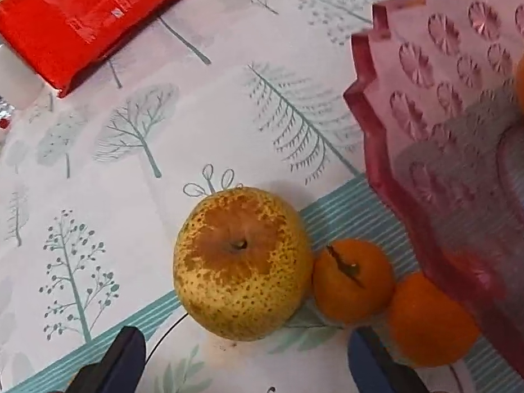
The speckled yellow pear is not as close as the orange-red round fruit seen at (352, 280) to which side edge of the photo, left or right?
Answer: Right
Is the list [the orange-red round fruit seen at (352, 280), the speckled yellow pear] already sorted by image x from smallest to largest, with x growing rightward?
Answer: No
Where should a robot be, right or left of the pink scalloped plate seen at (449, 140), to pull it away from the side edge of the picture it's nearest?
Answer: Left
